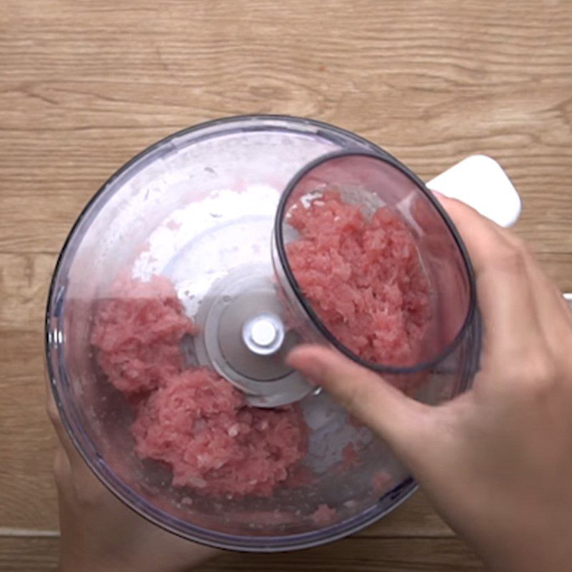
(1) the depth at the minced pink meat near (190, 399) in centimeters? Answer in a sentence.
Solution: Along the camera's viewing axis, the minced pink meat near (190, 399) is 48.3 centimetres out.
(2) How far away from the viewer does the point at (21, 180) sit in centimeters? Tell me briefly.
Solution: The depth of the point at (21, 180) is 57.6 centimetres.
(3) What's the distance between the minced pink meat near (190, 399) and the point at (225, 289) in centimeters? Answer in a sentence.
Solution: The 3D distance between the minced pink meat near (190, 399) and the point at (225, 289) comes to 5.2 centimetres.
